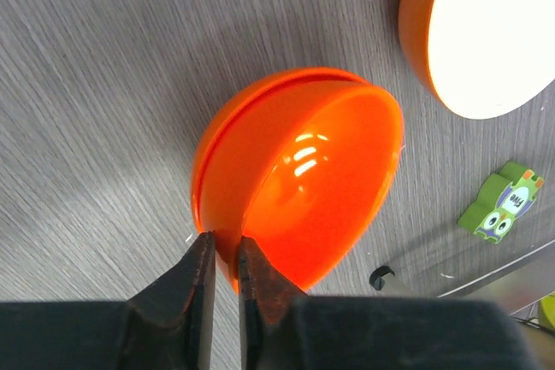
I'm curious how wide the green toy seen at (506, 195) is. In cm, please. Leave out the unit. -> 6.8
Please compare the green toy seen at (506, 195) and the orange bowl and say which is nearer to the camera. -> orange bowl
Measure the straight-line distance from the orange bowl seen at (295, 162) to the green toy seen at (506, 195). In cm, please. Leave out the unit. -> 23.4
